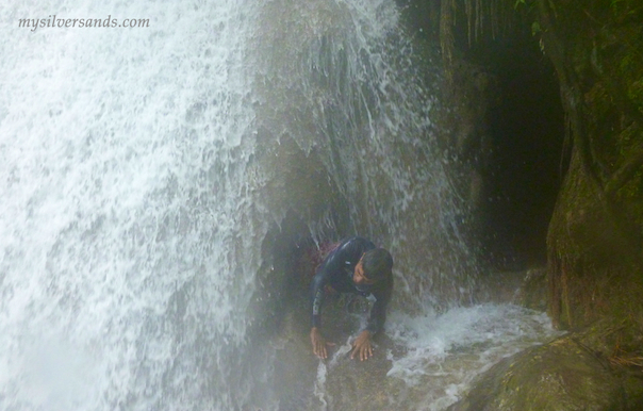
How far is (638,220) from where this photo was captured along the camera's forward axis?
3031mm

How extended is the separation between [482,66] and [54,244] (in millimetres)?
5047

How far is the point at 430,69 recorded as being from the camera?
5785mm

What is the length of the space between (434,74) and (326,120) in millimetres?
1413

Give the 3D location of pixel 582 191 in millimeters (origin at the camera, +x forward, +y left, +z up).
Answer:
(3826, -2001, 110)

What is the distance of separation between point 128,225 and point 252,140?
1.58m

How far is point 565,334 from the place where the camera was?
3.30 metres

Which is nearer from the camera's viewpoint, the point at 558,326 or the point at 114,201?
the point at 558,326

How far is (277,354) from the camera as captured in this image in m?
4.61

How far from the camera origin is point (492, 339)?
4223 mm

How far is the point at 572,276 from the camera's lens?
154 inches

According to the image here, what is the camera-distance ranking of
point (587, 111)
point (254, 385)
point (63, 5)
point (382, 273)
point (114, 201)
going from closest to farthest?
point (587, 111) → point (382, 273) → point (254, 385) → point (114, 201) → point (63, 5)

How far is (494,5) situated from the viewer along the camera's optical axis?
4531 mm

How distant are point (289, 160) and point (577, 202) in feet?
9.12

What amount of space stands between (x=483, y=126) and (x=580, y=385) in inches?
135

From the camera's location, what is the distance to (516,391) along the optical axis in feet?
9.61

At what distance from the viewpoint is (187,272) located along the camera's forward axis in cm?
496

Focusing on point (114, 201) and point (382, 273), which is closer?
point (382, 273)

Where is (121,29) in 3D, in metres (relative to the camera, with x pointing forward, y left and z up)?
(6.59, 2.63, 2.32)

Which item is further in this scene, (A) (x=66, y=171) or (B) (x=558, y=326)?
(A) (x=66, y=171)

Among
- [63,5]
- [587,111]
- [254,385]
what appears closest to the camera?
[587,111]

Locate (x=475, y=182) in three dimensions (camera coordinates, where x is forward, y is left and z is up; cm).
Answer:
(561, -173, 26)

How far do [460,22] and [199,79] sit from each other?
9.80ft
